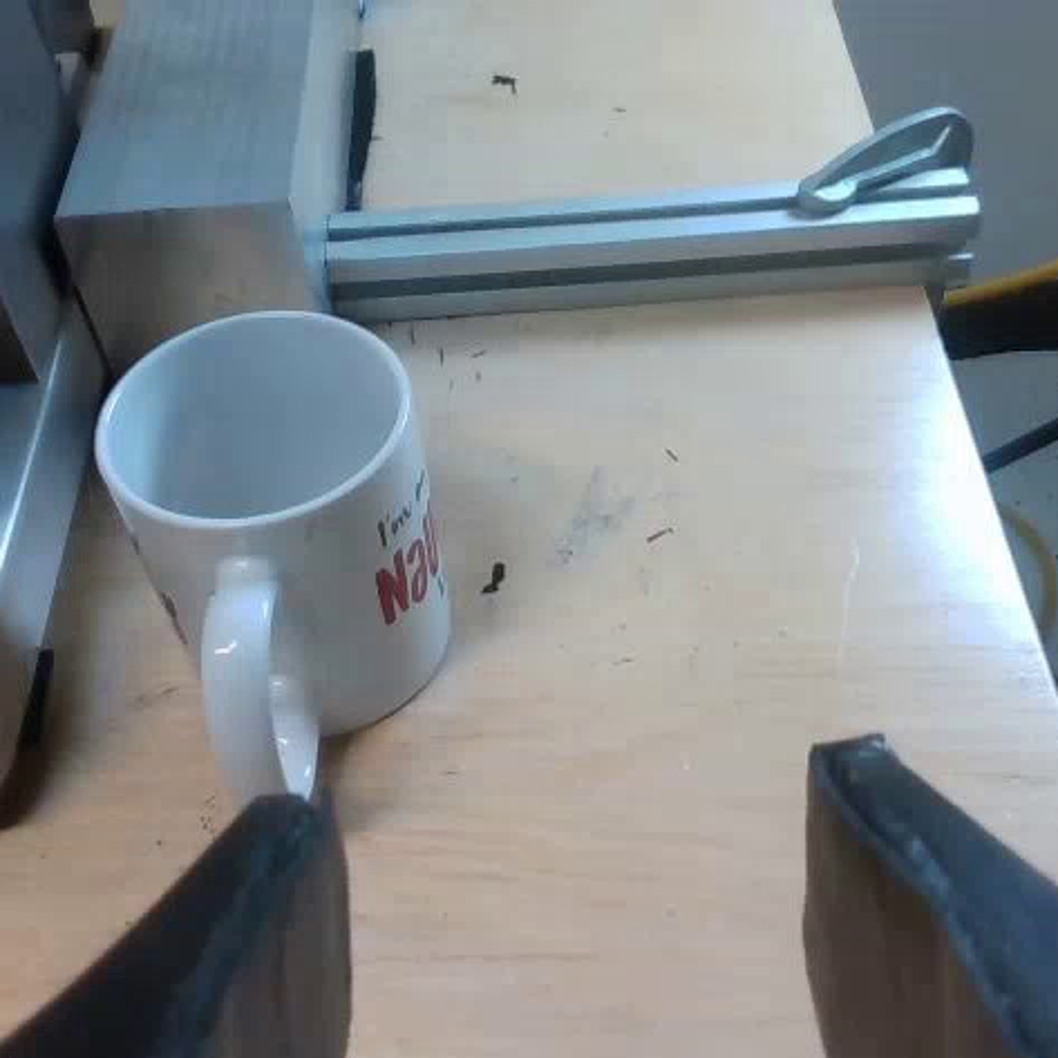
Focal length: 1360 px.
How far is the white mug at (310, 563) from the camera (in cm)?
38.2
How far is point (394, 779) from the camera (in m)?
0.388
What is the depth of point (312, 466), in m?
0.415
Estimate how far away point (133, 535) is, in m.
0.349
